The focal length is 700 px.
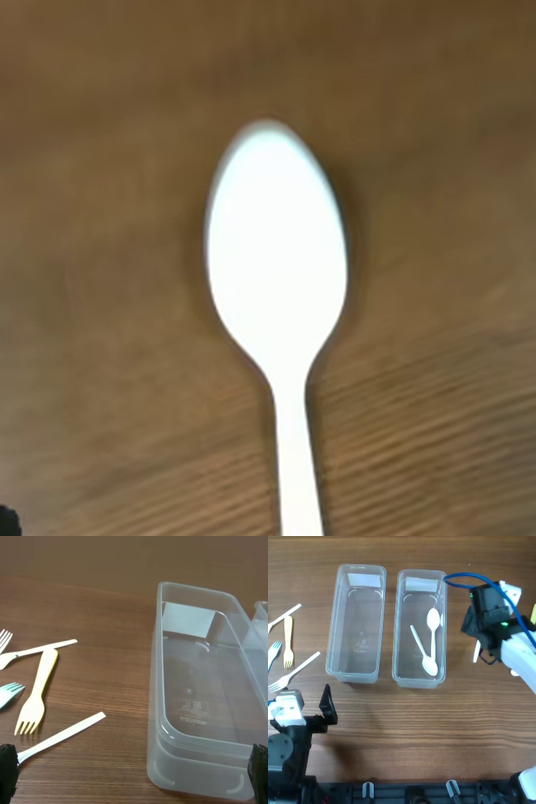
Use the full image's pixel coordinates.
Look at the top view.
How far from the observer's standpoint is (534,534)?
0.604 ft

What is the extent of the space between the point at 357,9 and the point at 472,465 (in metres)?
0.142

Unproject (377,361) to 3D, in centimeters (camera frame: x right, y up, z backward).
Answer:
(3.1, -2.7, -19.7)

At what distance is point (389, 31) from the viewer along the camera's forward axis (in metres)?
0.218

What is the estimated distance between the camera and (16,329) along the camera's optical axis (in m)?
0.204

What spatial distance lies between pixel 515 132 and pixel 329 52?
0.062 meters

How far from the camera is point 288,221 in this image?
0.193 meters

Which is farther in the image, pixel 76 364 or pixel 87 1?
pixel 87 1

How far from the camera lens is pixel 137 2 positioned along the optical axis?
22.4cm

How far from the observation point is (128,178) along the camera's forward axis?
0.212m

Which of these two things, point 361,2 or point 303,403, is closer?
point 303,403

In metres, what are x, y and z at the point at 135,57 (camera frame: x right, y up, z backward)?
(-0.040, 0.064, -0.220)

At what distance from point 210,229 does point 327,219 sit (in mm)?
32

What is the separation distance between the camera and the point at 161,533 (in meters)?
0.190

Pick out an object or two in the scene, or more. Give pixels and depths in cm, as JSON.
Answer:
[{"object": "white spoon", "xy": [277, 271], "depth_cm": 19.2}]

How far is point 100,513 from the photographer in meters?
0.192

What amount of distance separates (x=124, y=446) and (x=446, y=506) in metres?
0.090
